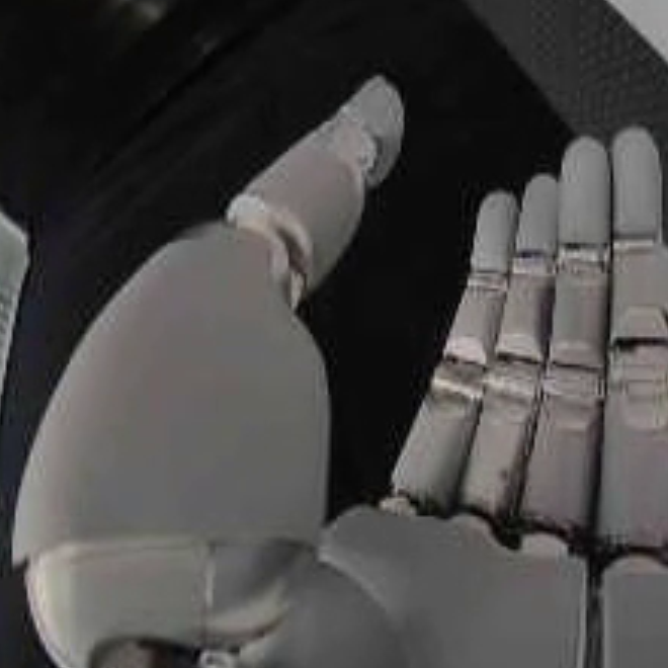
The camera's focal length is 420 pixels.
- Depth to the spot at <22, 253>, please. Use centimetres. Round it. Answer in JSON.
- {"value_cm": 150}
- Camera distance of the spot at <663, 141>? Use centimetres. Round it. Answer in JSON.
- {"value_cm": 21}
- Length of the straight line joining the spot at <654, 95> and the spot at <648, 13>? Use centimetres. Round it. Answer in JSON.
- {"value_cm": 5}
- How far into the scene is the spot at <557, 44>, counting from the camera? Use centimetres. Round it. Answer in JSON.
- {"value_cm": 30}
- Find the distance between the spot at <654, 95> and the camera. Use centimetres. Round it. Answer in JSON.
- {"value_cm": 20}
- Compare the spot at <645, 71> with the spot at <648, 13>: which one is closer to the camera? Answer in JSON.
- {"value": "spot at <648, 13>"}
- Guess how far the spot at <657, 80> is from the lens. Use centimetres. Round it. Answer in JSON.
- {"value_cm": 19}
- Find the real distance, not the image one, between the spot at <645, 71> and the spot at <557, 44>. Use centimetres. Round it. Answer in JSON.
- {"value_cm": 13}
